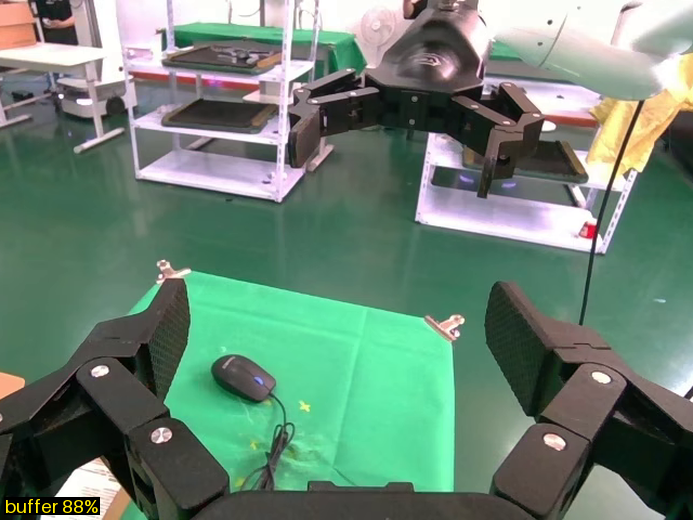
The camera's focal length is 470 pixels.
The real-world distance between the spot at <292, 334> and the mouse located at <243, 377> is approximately 0.15 m.
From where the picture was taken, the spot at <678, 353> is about 1.89 m away.
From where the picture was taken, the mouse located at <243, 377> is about 0.66 m away.
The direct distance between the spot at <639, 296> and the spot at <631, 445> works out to 2.41 m.
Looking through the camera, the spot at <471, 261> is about 2.32 m away.
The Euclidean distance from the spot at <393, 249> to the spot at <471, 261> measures 0.38 m.
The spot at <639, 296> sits 2.17 m from the camera.
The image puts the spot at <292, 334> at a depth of 0.78 m.
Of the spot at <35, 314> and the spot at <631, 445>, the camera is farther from the spot at <35, 314>.
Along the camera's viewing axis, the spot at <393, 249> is 2.35 m out.
